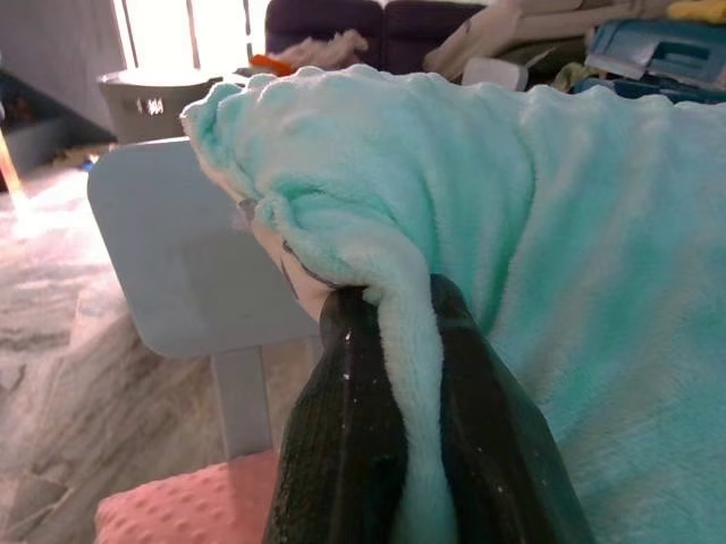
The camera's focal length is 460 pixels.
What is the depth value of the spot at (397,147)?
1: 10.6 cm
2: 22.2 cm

1

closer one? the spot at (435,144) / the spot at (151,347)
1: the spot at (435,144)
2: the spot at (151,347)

1

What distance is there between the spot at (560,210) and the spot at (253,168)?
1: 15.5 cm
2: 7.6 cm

2

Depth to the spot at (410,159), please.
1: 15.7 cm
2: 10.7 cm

2

